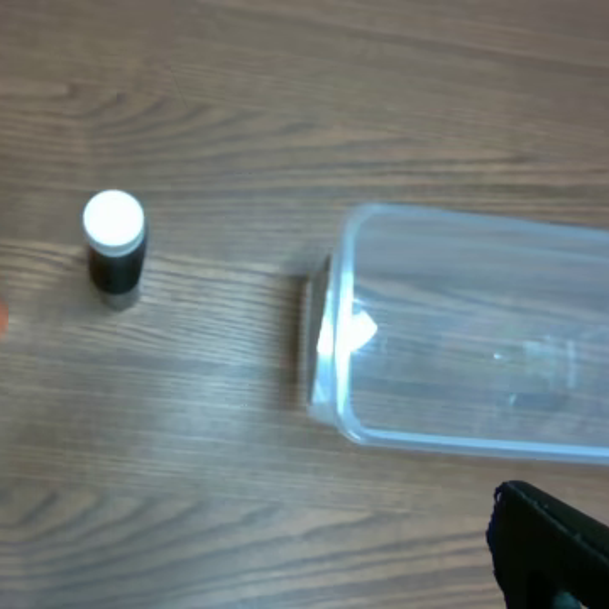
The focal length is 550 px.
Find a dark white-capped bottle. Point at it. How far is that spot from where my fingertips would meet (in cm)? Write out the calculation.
Where the fingertips would meet: at (222, 501), depth ≈ 9.5 cm
Dark white-capped bottle: at (114, 219), depth ≈ 26.6 cm
Forward = object depth - fingertip depth = 26.6 - 9.5 = 17.1 cm
Right of the fingertips ≈ -5.4 cm
Down from the fingertips ≈ -7.6 cm
Distance = √(forward² + right² + down²) = √(17.1² + (-5.4)² + (-7.6)²) = 19.5 cm
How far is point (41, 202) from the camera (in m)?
0.376
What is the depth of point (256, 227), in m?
0.395
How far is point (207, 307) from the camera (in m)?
0.378
